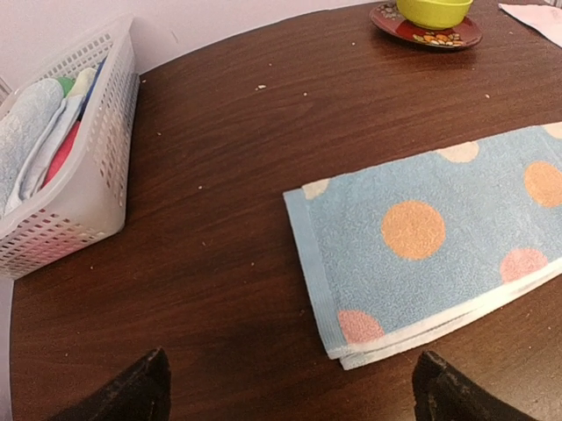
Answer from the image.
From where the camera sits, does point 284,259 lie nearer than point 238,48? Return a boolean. True
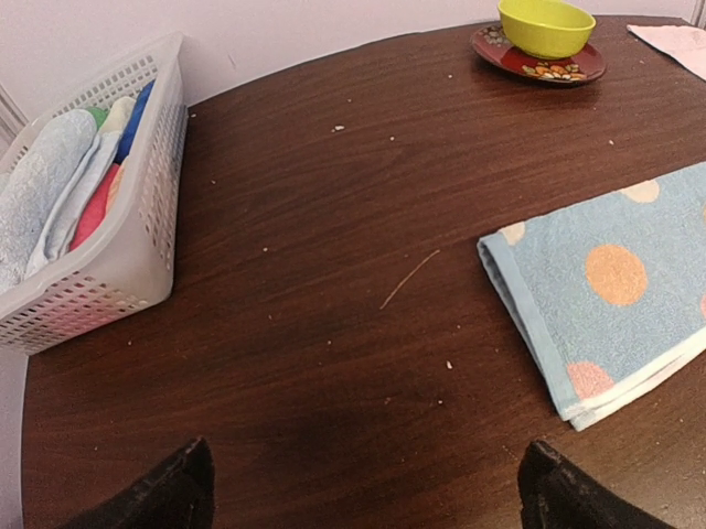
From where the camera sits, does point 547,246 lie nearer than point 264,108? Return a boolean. True
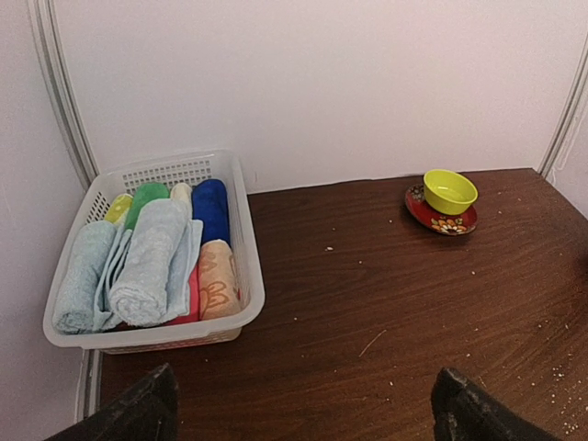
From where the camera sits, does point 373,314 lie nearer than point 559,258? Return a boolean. True
